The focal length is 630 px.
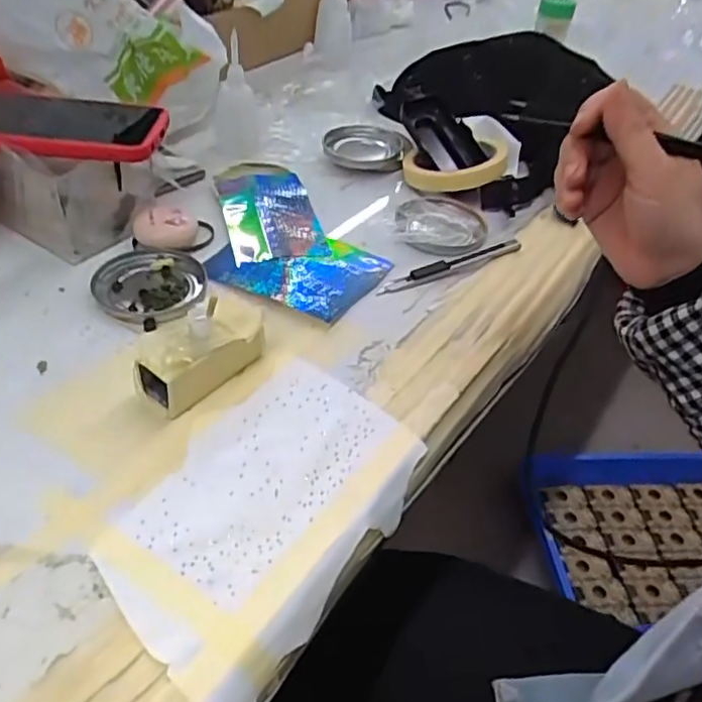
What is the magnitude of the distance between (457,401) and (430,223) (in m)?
0.20

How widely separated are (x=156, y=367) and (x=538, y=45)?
1.891 feet

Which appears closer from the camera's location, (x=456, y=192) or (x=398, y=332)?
(x=398, y=332)

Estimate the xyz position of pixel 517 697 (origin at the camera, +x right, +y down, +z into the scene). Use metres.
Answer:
(0.117, 0.244, 0.443)

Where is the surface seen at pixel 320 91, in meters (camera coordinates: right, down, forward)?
(-0.037, -0.307, 0.742)

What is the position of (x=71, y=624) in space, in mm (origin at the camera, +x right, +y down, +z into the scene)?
(-126, 123, 280)

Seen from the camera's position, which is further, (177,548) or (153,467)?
(153,467)

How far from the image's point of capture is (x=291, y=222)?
1.780 feet

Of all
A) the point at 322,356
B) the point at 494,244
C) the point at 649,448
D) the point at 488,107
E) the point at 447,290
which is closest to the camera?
the point at 322,356

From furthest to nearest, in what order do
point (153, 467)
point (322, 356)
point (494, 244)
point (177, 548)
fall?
1. point (494, 244)
2. point (322, 356)
3. point (153, 467)
4. point (177, 548)

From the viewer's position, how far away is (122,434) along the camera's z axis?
36.0 cm

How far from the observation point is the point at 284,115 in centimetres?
72.2

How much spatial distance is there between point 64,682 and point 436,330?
30.6 centimetres

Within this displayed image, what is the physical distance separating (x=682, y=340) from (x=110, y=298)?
377 mm

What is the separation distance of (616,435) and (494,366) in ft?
3.60

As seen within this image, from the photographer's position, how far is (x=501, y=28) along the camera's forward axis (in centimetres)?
133.2

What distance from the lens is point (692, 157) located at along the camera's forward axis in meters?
0.36

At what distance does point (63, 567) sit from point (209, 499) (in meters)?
0.08

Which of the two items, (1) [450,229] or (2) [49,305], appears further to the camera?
(1) [450,229]

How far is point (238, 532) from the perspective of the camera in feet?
1.05

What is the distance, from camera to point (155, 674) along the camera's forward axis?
0.865ft

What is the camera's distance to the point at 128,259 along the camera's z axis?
479 millimetres

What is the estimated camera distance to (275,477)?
34.7 centimetres
